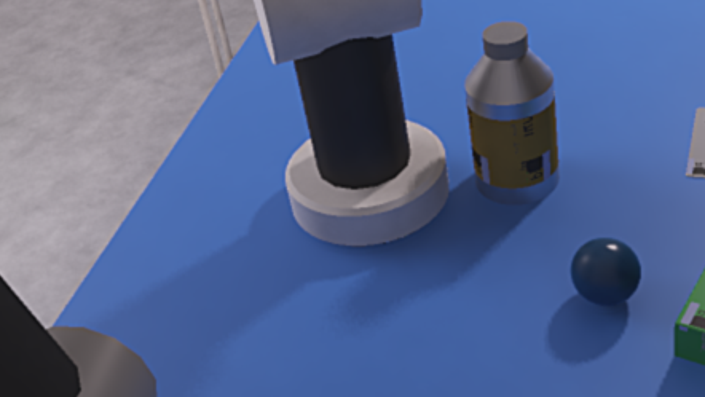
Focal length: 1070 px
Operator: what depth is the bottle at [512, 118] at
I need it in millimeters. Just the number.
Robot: 724
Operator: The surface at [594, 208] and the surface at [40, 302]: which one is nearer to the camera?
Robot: surface at [594, 208]
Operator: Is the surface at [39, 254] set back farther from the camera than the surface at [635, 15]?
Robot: yes
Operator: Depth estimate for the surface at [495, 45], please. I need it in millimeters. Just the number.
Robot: 708
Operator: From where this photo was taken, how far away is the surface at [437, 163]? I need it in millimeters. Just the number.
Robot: 765
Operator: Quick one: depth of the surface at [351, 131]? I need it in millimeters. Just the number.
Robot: 725
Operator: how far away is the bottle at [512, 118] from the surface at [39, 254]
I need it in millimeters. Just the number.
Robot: 1288
